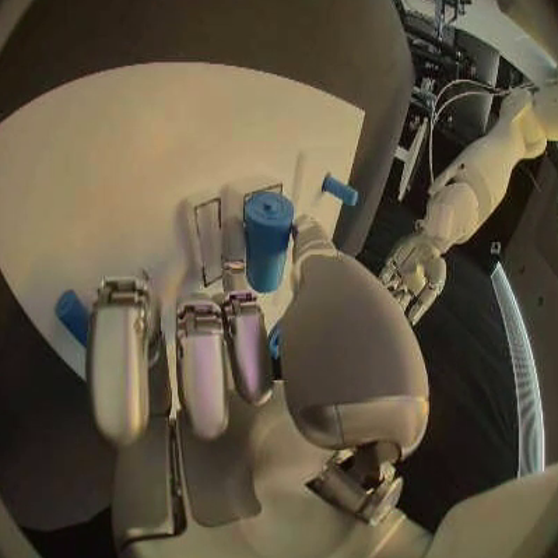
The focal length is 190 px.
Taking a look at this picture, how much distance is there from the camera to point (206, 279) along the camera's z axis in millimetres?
137

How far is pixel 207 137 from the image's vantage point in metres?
0.098

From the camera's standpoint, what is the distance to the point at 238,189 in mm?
135

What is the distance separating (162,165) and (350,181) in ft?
0.986

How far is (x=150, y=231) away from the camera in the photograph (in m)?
0.097

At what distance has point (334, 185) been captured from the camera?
0.683ft

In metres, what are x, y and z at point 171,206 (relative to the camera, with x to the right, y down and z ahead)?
(-0.066, -0.036, 0.101)

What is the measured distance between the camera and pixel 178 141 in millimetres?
86

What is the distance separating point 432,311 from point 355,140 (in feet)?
4.530

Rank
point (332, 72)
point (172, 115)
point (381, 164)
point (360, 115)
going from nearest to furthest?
1. point (172, 115)
2. point (332, 72)
3. point (360, 115)
4. point (381, 164)

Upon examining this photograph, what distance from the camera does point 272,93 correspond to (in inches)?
4.48

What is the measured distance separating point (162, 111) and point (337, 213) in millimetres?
295

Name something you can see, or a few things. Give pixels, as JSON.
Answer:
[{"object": "blue cylinder", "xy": [266, 237]}]

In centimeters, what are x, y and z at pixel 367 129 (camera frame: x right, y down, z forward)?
(15.5, -20.7, 26.9)

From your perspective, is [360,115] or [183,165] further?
[360,115]

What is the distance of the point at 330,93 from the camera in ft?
0.523

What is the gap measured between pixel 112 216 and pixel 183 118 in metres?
0.058

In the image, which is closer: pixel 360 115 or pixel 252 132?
pixel 252 132
